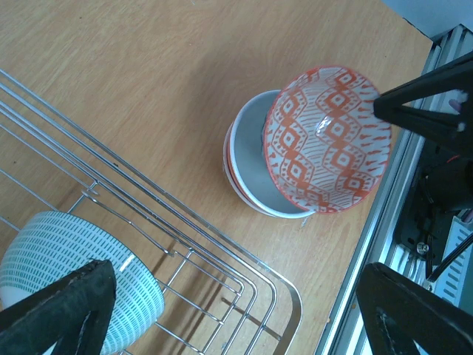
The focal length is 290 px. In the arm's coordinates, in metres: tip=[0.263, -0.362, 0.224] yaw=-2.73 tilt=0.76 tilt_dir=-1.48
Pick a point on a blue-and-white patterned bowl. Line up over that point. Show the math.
Blue-and-white patterned bowl: at (56, 243)
Going straight down, the gripper lands at: (176, 258)
Offset right in the image ≈ -0.079 m
Offset up in the image ≈ 0.011 m
Image right, in the arm's axes = (cos(yaw), sin(yaw)) = (cos(-2.73), sin(-2.73)) = (-0.916, -0.400)
Image up, in the arm's axes = (-sin(yaw), cos(yaw)) = (0.400, -0.916)
Move = offset right · image right + offset up · image up = -0.079 · (-0.916, -0.400) + 0.011 · (0.400, -0.916) = (0.077, 0.022) m
Target = tip + move = (0.263, -0.362) + (0.077, 0.022) = (0.340, -0.340) m
Length of the move = √(0.077² + 0.022²) = 0.080 m
Lined up already (within 0.02 m)? 0.080 ≥ 0.02, so no
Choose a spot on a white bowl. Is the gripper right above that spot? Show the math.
White bowl: at (247, 162)
Going straight down, the gripper lands at: (176, 258)
Offset right in the image ≈ 0.054 m
Offset up in the image ≈ 0.089 m
Image right, in the arm's axes = (cos(yaw), sin(yaw)) = (cos(-2.73), sin(-2.73)) = (-0.916, -0.400)
Image up, in the arm's axes = (-sin(yaw), cos(yaw)) = (0.400, -0.916)
Move = offset right · image right + offset up · image up = 0.054 · (-0.916, -0.400) + 0.089 · (0.400, -0.916) = (-0.014, -0.103) m
Target = tip + move = (0.263, -0.362) + (-0.014, -0.103) = (0.249, -0.465) m
Length of the move = √((-0.014)² + (-0.103)²) = 0.104 m
Lined up (within 0.02 m)? 0.104 ≥ 0.02, so no
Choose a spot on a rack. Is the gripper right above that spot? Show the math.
Rack: at (230, 307)
Going straight down, the gripper lands at: (176, 258)
Offset right in the image ≈ 0.051 m
Offset up in the image ≈ -0.043 m
Image right, in the arm's axes = (cos(yaw), sin(yaw)) = (cos(-2.73), sin(-2.73)) = (-0.916, -0.400)
Image up, in the arm's axes = (-sin(yaw), cos(yaw)) = (0.400, -0.916)
Move = offset right · image right + offset up · image up = 0.051 · (-0.916, -0.400) + (-0.043) · (0.400, -0.916) = (-0.064, 0.019) m
Target = tip + move = (0.263, -0.362) + (-0.064, 0.019) = (0.199, -0.343) m
Length of the move = √((-0.064)² + 0.019²) = 0.067 m
Lined up (within 0.02 m)? 0.067 ≥ 0.02, so no
